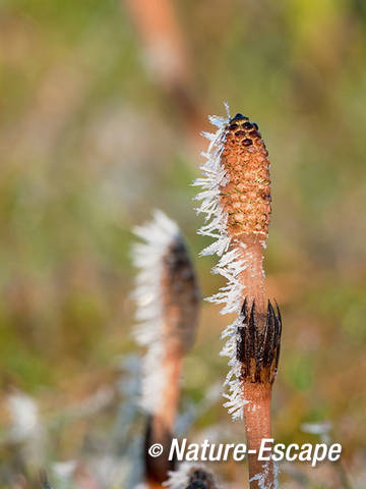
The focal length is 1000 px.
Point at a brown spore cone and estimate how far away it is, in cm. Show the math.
Pixel: (246, 179)
Edge pixels: (241, 114), (249, 234)
Apparent size = √((249 − 241)² + (234 − 114)²) = 120 px
True size ≈ 2.3 cm
Distance from the camera = focal length × true size ÷ apparent size = 1000 × 2.3 ÷ 120 = 19.2 cm
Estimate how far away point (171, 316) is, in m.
0.259
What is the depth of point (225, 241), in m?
0.194
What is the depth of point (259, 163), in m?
0.190
